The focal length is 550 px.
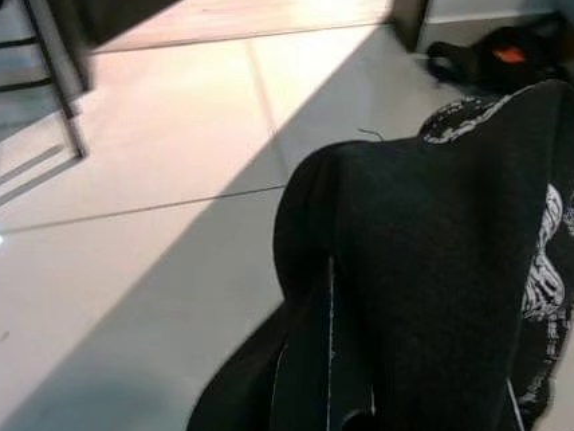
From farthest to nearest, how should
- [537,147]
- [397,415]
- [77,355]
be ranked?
[77,355] → [537,147] → [397,415]

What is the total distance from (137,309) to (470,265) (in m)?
0.89

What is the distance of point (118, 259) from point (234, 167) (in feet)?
0.90

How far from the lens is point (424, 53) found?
1.27 metres

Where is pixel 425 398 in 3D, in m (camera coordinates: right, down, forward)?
(0.017, 0.022, 0.066)

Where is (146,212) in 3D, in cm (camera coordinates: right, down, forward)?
(-24.9, -0.6, 101.4)

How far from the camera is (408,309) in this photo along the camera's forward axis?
7.2 cm

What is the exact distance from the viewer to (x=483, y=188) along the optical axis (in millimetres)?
88

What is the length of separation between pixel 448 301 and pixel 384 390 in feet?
0.05

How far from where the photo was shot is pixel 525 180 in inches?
3.34

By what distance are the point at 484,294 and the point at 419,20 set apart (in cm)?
123.7

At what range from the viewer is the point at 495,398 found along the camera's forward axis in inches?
2.62

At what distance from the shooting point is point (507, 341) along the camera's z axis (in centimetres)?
7.0

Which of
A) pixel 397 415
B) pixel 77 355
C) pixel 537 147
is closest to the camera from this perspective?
pixel 397 415

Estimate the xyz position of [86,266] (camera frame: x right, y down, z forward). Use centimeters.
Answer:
(-33.0, 8.3, 95.4)

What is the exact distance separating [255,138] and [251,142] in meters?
0.01

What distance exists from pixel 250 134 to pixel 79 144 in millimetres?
320

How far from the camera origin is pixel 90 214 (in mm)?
1011

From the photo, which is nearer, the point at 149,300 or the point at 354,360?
the point at 354,360

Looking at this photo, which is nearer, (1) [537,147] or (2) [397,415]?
(2) [397,415]

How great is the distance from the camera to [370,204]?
8.9cm

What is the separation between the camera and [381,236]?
0.270ft

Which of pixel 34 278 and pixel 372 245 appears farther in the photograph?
pixel 34 278
